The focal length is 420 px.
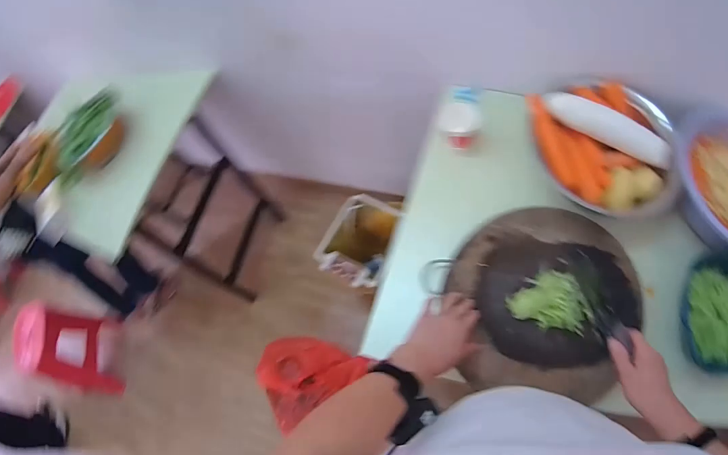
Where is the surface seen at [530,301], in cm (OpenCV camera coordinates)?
(25.1, 11.4, 58.7)

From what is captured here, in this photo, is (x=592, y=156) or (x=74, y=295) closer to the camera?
(x=592, y=156)

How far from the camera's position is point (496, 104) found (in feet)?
2.748

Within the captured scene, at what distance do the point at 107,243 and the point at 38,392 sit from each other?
2.828ft

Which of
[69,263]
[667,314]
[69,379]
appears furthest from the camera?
[69,379]

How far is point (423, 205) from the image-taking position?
76.0cm

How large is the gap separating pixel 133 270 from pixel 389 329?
122.7 centimetres

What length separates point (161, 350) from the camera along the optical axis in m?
1.396

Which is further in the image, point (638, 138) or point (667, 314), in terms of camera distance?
point (638, 138)

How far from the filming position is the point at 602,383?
519mm

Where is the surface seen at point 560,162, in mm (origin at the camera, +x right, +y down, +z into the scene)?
(334, -112, 643)

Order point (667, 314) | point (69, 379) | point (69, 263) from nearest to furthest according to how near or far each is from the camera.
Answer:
point (667, 314) < point (69, 263) < point (69, 379)

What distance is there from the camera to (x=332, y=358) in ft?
4.001

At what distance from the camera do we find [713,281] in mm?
516

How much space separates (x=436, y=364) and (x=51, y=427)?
6.201ft

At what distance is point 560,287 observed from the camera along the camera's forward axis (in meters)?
0.583

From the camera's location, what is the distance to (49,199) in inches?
35.67

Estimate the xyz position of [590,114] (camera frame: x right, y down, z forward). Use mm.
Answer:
(387, -196, 617)

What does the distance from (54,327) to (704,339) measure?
1.988 meters

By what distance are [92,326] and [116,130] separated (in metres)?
0.887

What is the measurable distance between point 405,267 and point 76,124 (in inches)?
39.71

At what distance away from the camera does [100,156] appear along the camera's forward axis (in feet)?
3.203
